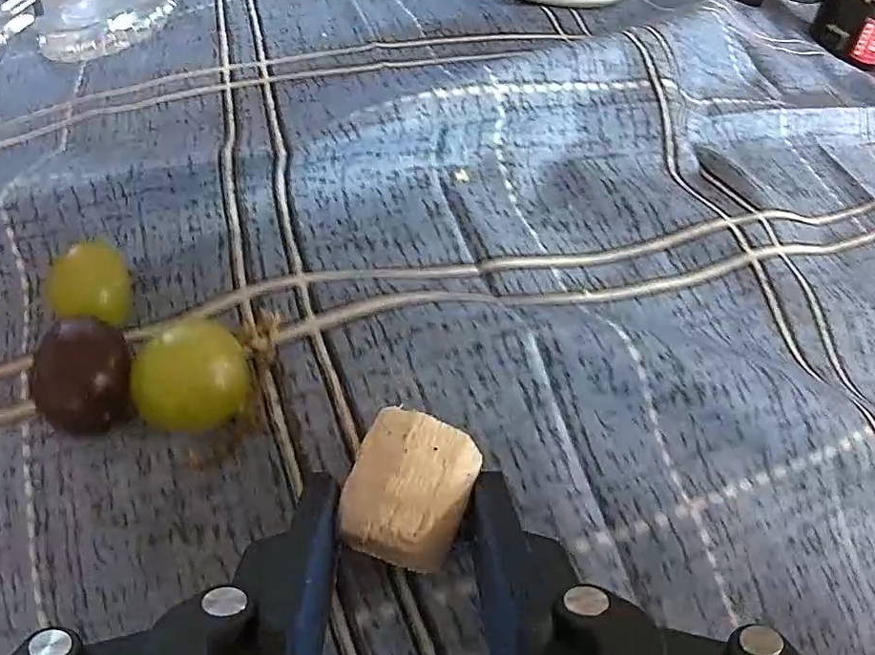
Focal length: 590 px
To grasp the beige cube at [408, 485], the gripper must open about 0.023 meters.
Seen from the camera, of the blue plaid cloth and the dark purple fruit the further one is the blue plaid cloth.
